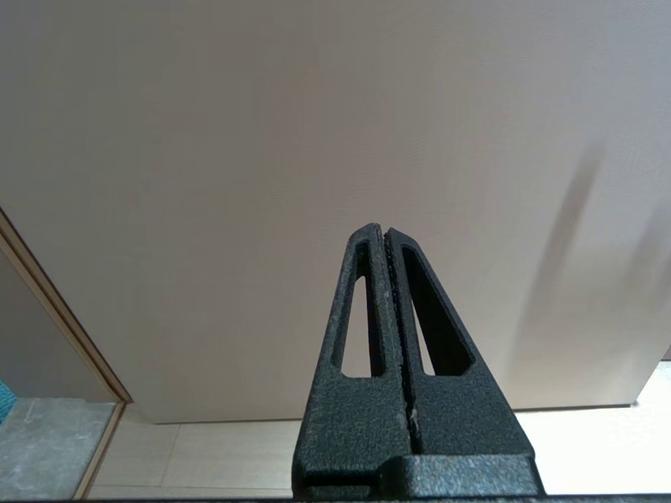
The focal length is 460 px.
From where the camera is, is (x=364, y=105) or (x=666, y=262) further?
(x=666, y=262)

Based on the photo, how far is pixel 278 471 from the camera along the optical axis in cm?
83.0

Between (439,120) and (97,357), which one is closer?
(439,120)

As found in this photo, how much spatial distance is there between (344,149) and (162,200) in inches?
9.37

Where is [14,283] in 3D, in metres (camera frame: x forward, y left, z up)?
(0.725, 0.503, -0.052)

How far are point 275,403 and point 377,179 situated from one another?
1.686 feet

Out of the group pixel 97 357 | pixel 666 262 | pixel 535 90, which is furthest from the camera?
pixel 97 357

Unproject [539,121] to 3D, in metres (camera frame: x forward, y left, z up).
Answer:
(0.484, -0.218, 0.138)

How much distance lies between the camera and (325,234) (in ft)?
1.949

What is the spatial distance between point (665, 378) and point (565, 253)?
1.647ft

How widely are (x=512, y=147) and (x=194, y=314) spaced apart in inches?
19.95

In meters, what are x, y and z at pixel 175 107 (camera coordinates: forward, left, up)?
(0.496, 0.170, 0.154)

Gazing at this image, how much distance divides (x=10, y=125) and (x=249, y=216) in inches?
11.06

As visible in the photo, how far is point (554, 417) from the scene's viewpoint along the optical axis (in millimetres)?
843

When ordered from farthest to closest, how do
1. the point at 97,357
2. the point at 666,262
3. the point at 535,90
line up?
the point at 97,357 > the point at 666,262 > the point at 535,90

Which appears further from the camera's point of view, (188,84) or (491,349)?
(491,349)

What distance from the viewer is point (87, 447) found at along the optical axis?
89.1 cm

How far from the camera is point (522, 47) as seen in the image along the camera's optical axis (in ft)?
1.440

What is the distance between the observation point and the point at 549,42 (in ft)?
1.423

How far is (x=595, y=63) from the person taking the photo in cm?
44.3

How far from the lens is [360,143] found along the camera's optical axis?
511 millimetres

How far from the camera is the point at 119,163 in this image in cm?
54.4

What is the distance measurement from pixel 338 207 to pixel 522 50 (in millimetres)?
259
